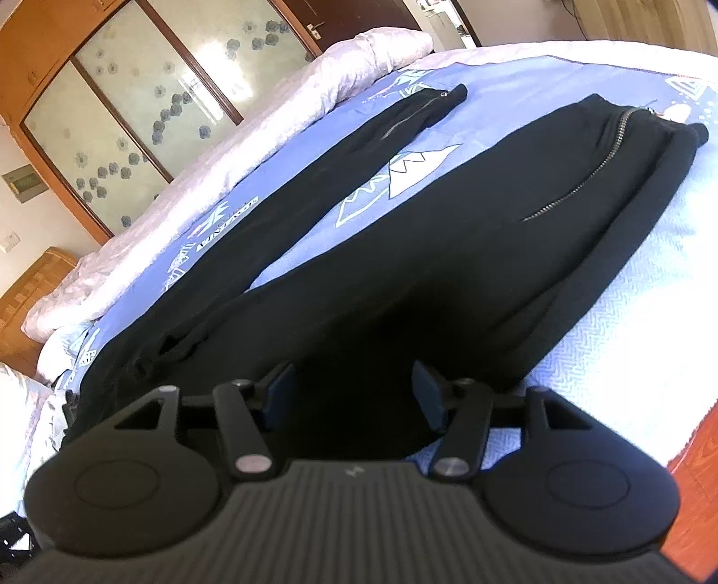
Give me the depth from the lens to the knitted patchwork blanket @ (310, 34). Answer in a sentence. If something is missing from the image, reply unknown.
unknown
